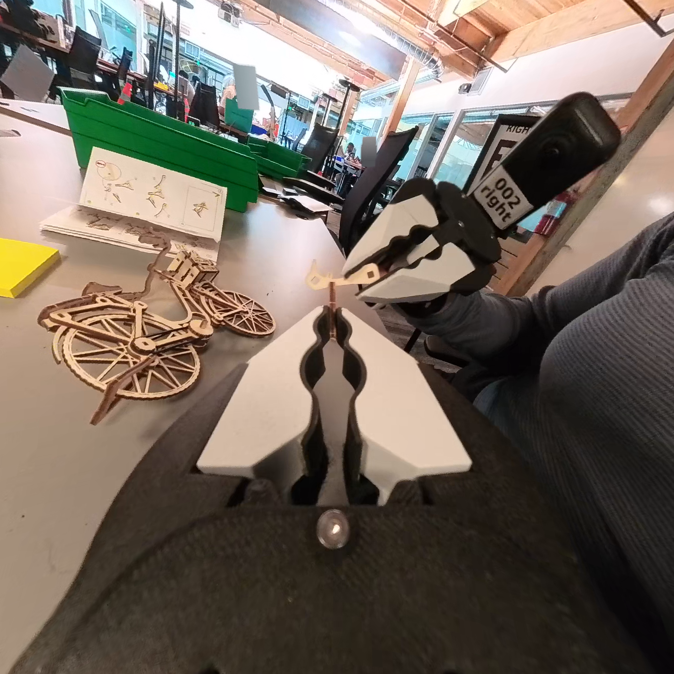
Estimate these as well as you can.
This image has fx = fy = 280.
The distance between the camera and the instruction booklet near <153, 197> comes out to thirty-nine centimetres.
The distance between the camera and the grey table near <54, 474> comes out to thirteen centimetres.
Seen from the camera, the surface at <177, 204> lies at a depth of forty centimetres.
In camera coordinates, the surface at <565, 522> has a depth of twenty-one centimetres.
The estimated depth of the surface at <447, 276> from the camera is seventeen centimetres.
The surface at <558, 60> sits three hundred eighty-four centimetres from the camera.
